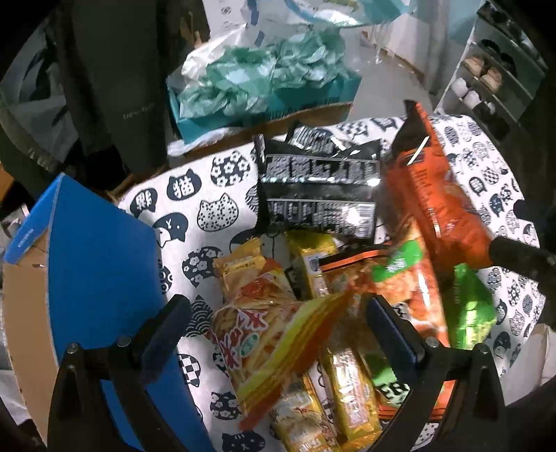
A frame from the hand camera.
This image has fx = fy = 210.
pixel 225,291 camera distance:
0.155 m.
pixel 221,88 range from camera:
0.221 m.
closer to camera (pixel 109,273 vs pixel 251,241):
Pixel 109,273.
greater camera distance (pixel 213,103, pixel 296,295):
Pixel 213,103.
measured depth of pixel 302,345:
0.079 m.
